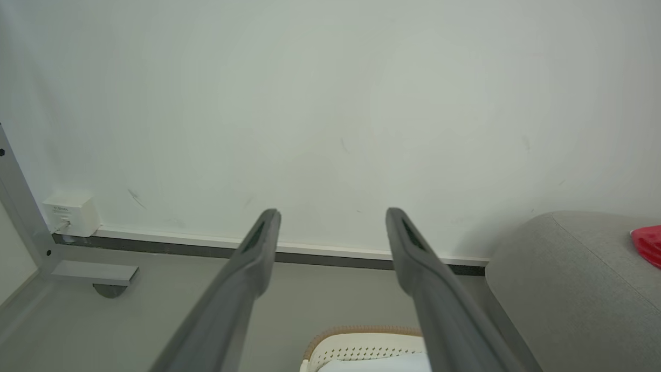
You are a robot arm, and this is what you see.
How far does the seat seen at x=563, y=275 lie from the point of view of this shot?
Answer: Roughly 0.481 m.
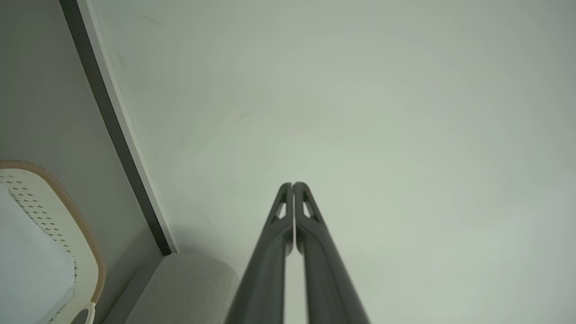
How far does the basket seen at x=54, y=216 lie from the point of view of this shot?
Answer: Roughly 0.351 m.
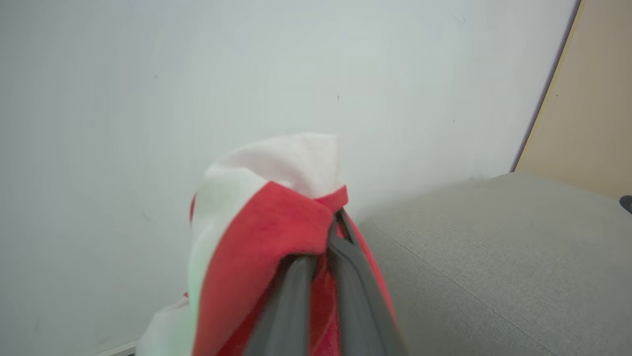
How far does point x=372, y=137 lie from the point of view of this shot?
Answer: Roughly 0.690 m.
